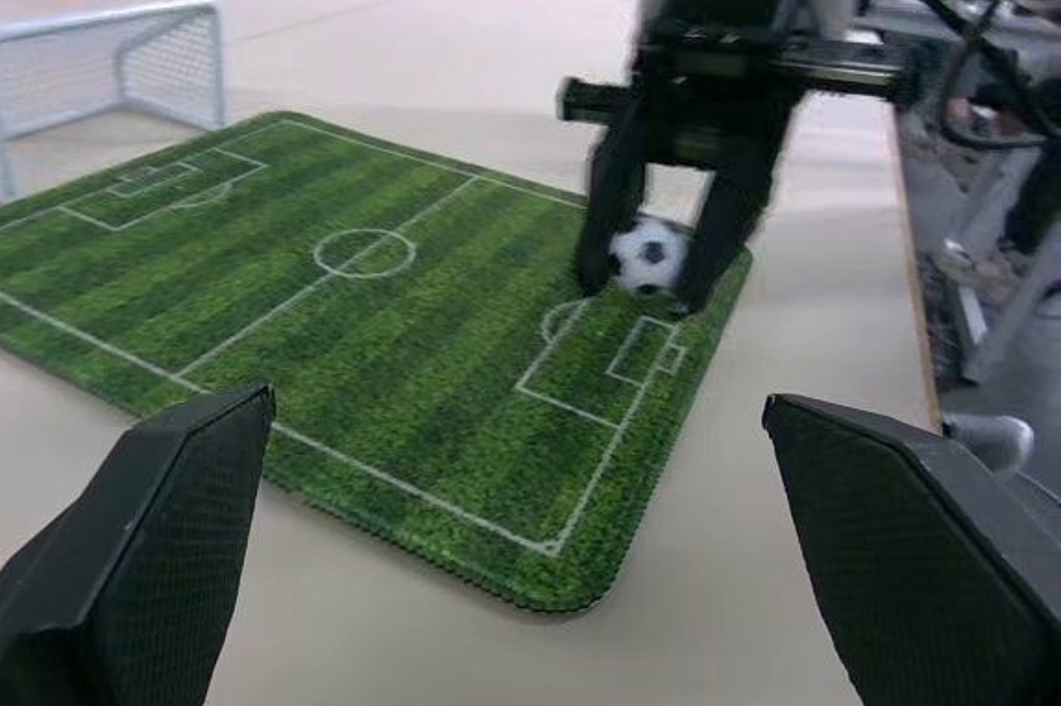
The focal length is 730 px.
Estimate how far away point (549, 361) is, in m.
0.211
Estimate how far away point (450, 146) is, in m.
0.353
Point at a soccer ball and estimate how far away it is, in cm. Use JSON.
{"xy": [647, 255], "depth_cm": 22.0}
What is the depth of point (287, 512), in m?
0.160
